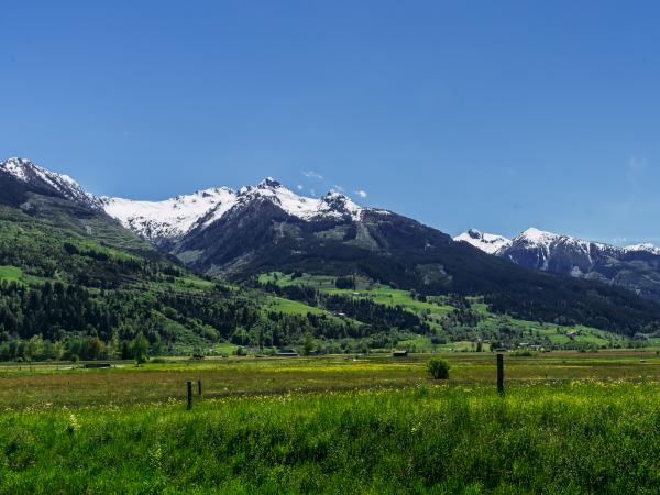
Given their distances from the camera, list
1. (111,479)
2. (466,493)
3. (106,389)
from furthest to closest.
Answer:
(106,389), (111,479), (466,493)

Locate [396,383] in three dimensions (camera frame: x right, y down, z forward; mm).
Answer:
(8661, 17680, 71625)

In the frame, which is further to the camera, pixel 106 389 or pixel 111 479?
pixel 106 389

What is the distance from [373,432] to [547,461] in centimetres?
634

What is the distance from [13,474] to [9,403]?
43989 millimetres

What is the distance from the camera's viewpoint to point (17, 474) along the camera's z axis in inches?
826

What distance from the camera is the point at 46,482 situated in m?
20.4

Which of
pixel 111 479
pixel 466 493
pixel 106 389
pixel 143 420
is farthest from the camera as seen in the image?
pixel 106 389

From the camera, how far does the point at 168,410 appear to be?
1152 inches

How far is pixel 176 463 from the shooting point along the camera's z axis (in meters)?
21.6

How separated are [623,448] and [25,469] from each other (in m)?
22.7

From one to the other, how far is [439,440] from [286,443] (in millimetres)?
6047

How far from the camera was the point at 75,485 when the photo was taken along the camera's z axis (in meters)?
20.1

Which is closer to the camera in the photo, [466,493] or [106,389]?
[466,493]

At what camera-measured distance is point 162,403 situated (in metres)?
47.4

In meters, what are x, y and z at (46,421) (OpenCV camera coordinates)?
(-14.08, 8.67, 27.36)

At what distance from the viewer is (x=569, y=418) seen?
20.0 meters

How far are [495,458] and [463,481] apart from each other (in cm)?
137

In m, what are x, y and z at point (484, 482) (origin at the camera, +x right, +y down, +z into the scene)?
(5.08, 7.71, 18.08)

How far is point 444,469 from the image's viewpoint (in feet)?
61.7

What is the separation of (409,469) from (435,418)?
2814 millimetres

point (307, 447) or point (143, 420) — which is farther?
point (143, 420)

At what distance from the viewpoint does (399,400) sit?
2478 centimetres
